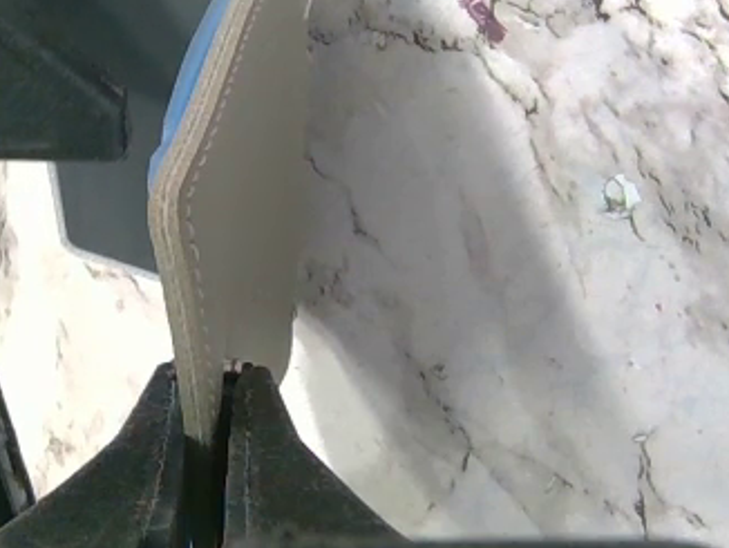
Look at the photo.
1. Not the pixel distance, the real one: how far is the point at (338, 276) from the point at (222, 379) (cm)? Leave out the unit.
9.3
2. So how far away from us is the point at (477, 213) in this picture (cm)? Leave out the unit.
19.9
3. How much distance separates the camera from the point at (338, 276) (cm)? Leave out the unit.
21.9
